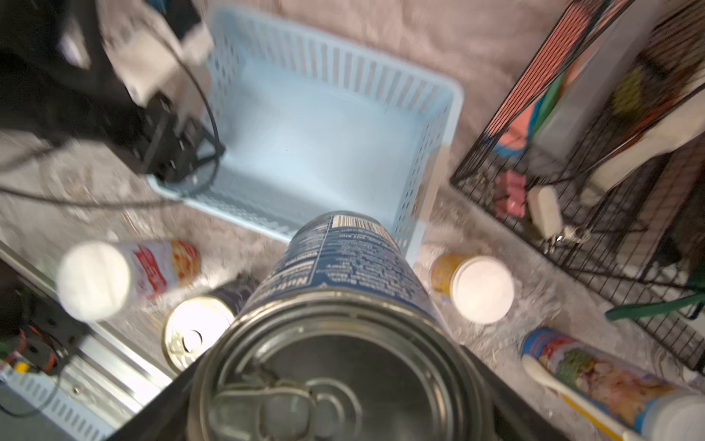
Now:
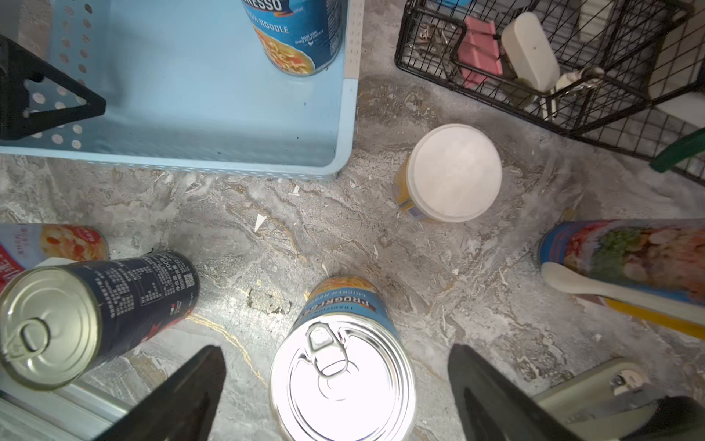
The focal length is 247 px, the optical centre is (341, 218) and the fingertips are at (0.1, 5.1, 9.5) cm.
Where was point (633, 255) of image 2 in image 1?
[583, 373]
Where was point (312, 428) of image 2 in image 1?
out of view
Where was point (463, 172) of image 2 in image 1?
[490, 292]
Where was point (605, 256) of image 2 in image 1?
[566, 367]
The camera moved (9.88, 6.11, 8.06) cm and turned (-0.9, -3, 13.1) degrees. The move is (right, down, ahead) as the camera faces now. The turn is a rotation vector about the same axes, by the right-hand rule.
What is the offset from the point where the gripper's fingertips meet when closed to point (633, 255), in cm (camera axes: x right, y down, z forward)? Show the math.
Same point in image 1: (583, 373)
Lens distortion: small, but non-square pixels can throw off triangulation
Depth ≈ 16.1 cm
Right of the camera = (x − centre x) × depth / focal length = (633 − 341) × 16.1 / 247 = 19.0 cm
Down from the camera = (y − centre y) × depth / focal length = (255 − 218) × 16.1 / 247 = 2.4 cm
Offset = (right, down, depth) − fingertips = (19.0, 2.4, 16.1) − (0.1, 5.1, 9.5) = (18.9, -2.7, 6.6) cm
Is that point where the fingertips would close? no
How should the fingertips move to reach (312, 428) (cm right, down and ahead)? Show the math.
Same point in image 1: out of view, so can't triangulate
Depth ≈ 14.1 cm
Right of the camera ≈ -1.6 cm
Down from the camera ≈ 11.2 cm
Offset = (right, down, depth) − fingertips = (-1.6, 11.2, 14.1) − (0.1, 5.1, 9.5) = (-1.7, 6.1, 4.6) cm
Is that point where the fingertips would close? no
